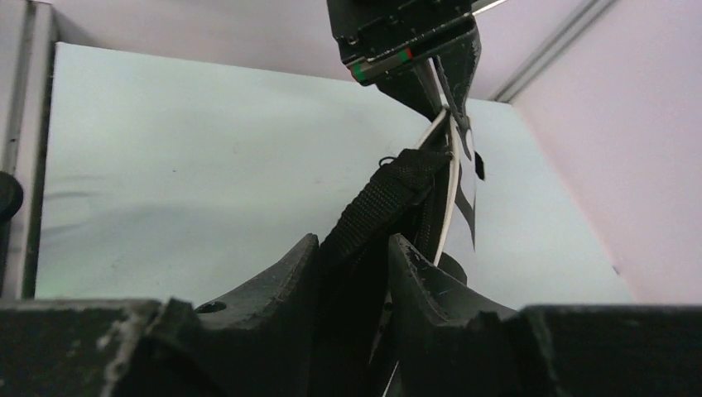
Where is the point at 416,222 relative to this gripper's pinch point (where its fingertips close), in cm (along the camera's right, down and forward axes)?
(2.8, -0.8, 0.8)

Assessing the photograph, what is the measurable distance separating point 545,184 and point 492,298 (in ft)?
0.935

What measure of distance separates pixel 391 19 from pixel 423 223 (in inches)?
3.67

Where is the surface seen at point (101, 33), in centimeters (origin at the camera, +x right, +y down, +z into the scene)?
(-29.3, -19.2, 40.8)

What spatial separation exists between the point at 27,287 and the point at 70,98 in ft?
0.588

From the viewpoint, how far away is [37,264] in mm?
251

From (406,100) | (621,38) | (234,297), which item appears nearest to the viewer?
(234,297)

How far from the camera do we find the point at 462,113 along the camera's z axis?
0.213m

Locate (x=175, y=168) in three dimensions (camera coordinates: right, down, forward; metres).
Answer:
(-0.167, -0.029, 0.333)

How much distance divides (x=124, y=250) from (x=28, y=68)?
20.1 centimetres

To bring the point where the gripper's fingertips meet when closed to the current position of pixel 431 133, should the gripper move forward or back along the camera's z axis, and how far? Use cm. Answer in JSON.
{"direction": "forward", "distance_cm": 5.4}

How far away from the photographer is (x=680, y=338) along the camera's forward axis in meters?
0.032

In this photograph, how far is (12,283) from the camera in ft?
0.783

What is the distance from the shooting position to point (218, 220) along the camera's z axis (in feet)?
1.065

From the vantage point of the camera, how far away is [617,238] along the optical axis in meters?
0.571

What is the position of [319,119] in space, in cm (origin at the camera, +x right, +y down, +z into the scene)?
(-4.4, -10.0, 44.8)

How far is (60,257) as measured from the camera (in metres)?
0.258

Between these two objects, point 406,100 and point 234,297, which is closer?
point 234,297

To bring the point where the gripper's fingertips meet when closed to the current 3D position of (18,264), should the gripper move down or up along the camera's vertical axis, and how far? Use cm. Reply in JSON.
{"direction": "down", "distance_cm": 2.8}

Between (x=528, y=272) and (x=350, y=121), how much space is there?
12.07 inches

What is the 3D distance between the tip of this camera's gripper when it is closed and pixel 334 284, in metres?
0.019

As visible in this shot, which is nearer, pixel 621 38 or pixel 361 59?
pixel 361 59

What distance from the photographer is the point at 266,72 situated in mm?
453

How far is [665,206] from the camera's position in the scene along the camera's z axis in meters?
0.518

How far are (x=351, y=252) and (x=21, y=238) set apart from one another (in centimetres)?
26.1

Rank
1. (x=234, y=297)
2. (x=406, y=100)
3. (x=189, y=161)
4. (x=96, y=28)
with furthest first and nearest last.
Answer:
(x=96, y=28) > (x=189, y=161) > (x=406, y=100) > (x=234, y=297)

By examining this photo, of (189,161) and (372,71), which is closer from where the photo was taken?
(372,71)
